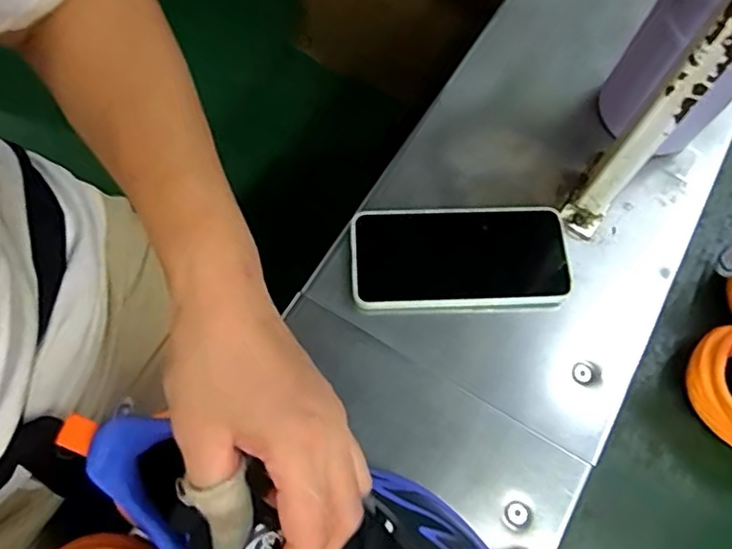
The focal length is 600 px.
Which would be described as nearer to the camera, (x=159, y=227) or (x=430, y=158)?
(x=159, y=227)

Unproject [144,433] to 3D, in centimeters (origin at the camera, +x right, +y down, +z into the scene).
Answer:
(-10.9, 7.8, 30.0)

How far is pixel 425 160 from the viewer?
482mm

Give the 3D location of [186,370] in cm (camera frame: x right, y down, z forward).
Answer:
(-7.0, 3.8, 24.0)

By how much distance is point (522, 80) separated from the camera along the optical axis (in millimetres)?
528

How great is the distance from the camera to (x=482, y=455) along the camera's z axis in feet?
1.304

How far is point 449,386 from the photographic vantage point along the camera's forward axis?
0.412 metres

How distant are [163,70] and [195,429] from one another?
0.163 meters

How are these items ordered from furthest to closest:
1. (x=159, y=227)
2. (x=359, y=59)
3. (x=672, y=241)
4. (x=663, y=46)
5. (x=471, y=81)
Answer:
(x=359, y=59) → (x=471, y=81) → (x=672, y=241) → (x=663, y=46) → (x=159, y=227)

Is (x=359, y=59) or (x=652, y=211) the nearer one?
(x=652, y=211)

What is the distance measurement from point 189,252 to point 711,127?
0.470 meters

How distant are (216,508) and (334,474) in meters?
0.050

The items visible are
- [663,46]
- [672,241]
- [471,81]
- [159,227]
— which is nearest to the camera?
[159,227]

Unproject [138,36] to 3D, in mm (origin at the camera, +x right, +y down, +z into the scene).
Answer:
(-103, -109, 278)

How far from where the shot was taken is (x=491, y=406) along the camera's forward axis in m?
0.409

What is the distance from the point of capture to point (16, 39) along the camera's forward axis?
29.6 centimetres

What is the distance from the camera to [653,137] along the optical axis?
370mm

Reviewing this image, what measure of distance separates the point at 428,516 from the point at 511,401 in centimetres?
10.9

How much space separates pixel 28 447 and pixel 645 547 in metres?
0.394

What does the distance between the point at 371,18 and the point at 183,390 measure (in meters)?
0.991

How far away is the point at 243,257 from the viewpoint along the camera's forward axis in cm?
26.2

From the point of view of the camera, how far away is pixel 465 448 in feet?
1.310

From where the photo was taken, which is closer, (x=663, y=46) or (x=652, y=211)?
(x=663, y=46)
